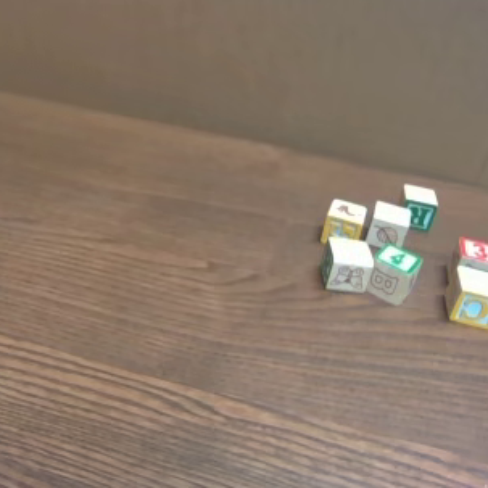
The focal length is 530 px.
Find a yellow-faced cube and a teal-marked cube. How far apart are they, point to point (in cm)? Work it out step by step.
Yellow-faced cube: at (474, 297), depth ≈ 37.2 cm
Teal-marked cube: at (419, 197), depth ≈ 48.8 cm
Offset in the image plane ≈ 7.2 cm
Depth offset = 48.8 - 37.2 = 11.6 cm
Distance = √(offset in the image plane² + depth offset²) = √(7.2² + 11.6²) = 13.7 cm
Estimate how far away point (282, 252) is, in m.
0.438
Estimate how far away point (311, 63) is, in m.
0.598
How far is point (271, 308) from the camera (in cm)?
37.3
